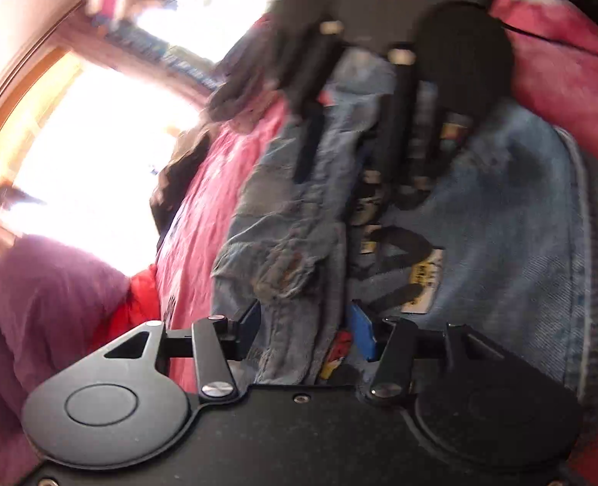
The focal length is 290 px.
- 3D dist point (431, 161) to point (180, 71) (centimetres): 240.9
- distance from camera to point (469, 245) (centimetres): 10.9
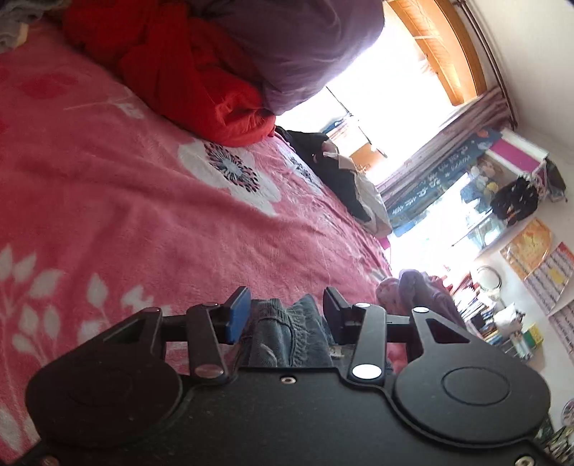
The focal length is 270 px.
- 3D dist point (90, 193) to point (149, 86) (centimetres): 20.6
- distance from camera to point (433, 37) (centimetres): 218.3
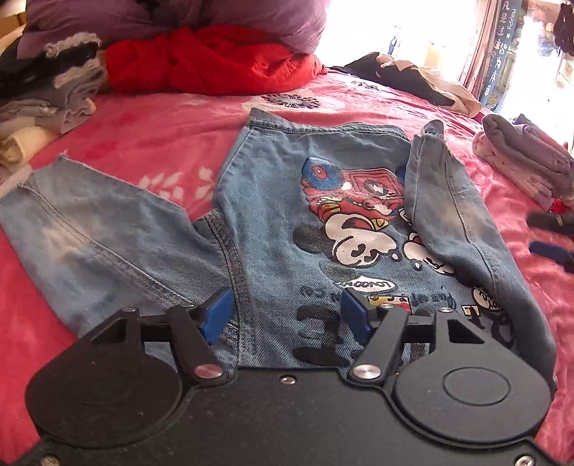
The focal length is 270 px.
- 3D dist point (439, 166) to point (325, 314) (centimetres): 26.3
- distance from camera to point (439, 166) (centimetres): 29.8
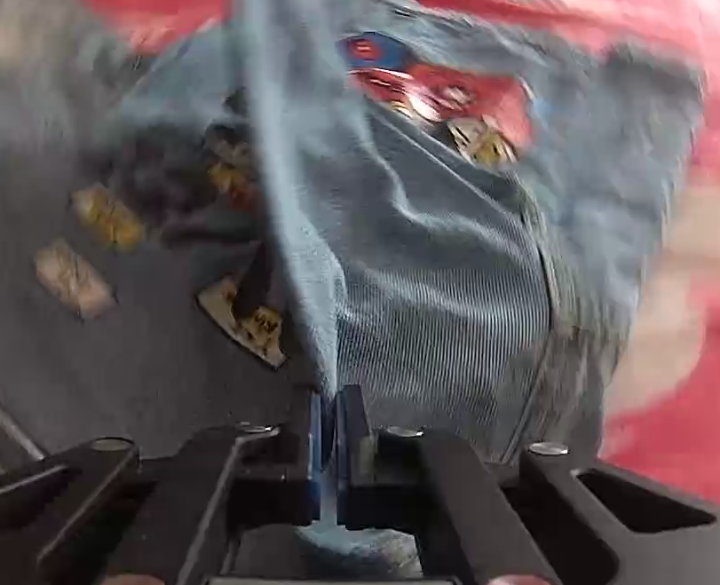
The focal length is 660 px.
- 3D dist point (7, 246) to point (589, 430) (centimetres): 20.0
- distance from camera to point (633, 259) (centimetres): 23.4
